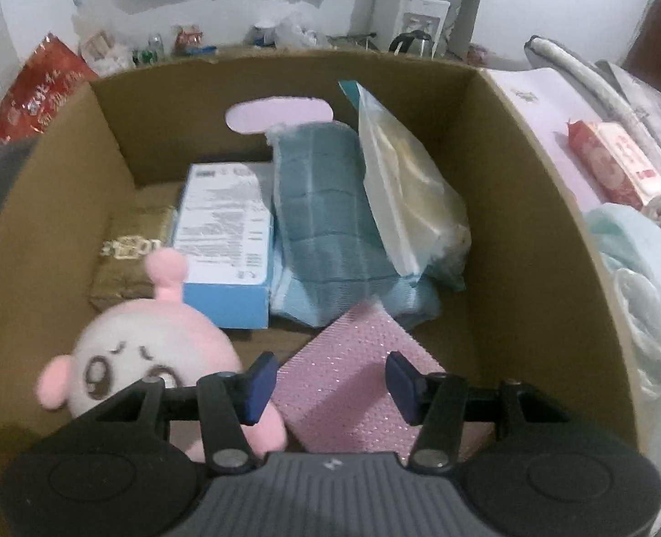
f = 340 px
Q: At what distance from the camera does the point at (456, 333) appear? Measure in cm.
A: Roughly 21.2 cm from the viewpoint.
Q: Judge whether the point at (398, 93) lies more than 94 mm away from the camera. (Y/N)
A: Y
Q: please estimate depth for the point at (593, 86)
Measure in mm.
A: 426 mm from the camera.
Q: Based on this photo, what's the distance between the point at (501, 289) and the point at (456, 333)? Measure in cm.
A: It's about 4.6 cm.
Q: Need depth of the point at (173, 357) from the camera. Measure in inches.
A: About 5.0 in.
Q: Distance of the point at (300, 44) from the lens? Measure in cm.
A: Roughly 128.3 cm from the viewpoint.
